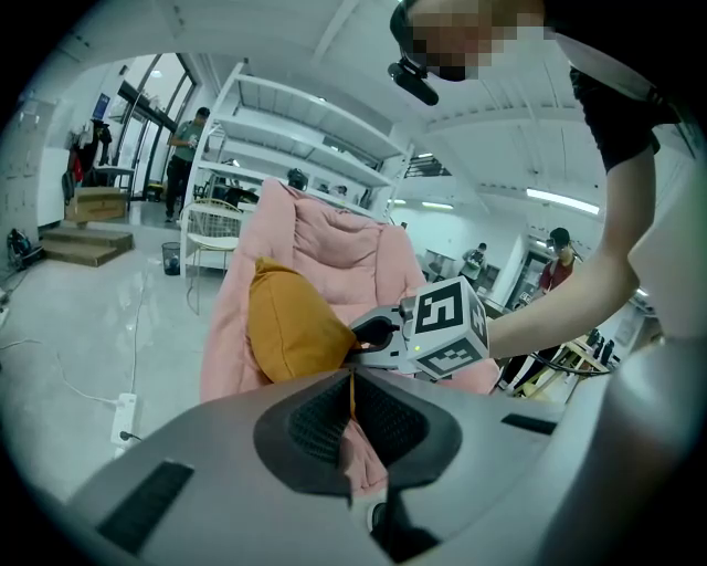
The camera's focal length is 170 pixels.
Depth estimate for the point at column 423, row 202, please. 5.17 meters
I want to know how far the point at column 434, row 306 is from the point at column 423, row 202. 6.20 meters
Camera distance of the point at column 446, row 252? 4.64 meters
In this image, which is closer: the point at column 486, row 239 or the point at column 306, row 343? the point at column 306, row 343
is the point at column 434, row 306 behind the point at column 417, row 231 depth-wise
Return a boolean. false
How far does the camera sit from the point at column 382, row 197? 2.13 meters
